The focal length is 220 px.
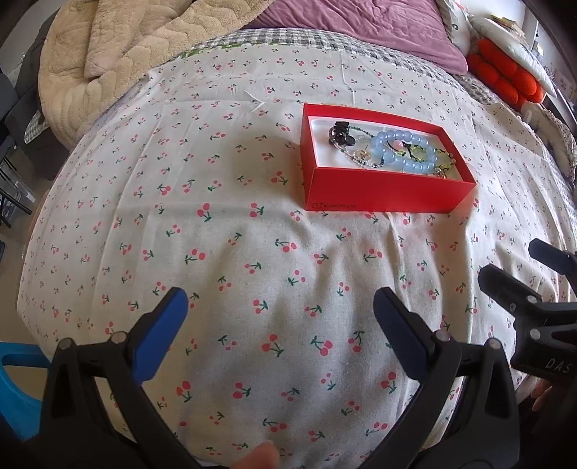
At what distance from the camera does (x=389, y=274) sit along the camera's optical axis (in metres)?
0.171

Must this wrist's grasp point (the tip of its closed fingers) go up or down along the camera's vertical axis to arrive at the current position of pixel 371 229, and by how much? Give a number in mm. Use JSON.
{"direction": "up", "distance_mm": 33}

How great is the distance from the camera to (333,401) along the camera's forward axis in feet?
0.399

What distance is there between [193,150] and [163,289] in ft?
0.517

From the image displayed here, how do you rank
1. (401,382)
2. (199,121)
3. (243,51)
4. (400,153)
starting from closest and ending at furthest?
(401,382), (400,153), (199,121), (243,51)

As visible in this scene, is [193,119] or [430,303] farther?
[193,119]

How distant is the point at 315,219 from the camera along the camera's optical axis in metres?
0.196

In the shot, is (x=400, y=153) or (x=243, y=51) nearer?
(x=400, y=153)

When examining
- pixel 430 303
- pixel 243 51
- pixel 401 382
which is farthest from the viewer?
pixel 243 51

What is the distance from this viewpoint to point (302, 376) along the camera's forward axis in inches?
5.20

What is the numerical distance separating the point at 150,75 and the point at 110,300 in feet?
1.490

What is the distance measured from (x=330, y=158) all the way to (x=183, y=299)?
15.6cm

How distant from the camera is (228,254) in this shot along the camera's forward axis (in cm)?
17.5

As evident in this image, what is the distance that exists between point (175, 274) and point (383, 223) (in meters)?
0.193

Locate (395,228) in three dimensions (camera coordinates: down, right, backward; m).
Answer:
(0.001, 0.113, -0.195)

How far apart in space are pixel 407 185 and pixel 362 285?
0.094 meters

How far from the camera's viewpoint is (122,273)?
167 mm

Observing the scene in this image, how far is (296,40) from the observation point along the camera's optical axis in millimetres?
346

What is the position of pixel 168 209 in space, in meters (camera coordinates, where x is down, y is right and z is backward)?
(-0.017, -0.104, -0.192)

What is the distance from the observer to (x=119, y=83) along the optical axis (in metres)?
0.325

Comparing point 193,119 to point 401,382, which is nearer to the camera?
point 401,382

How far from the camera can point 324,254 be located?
183 millimetres

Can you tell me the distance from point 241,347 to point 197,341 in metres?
0.034

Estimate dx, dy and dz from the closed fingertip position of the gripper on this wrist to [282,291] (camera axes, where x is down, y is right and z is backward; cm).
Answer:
(1.3, 0.3, -3.1)

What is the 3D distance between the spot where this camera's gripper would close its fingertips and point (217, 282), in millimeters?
58

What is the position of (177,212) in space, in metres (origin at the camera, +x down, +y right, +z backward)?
(-0.014, -0.094, -0.191)

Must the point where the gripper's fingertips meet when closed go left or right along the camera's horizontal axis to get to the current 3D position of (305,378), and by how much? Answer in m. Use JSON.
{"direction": "right", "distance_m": 0.020}
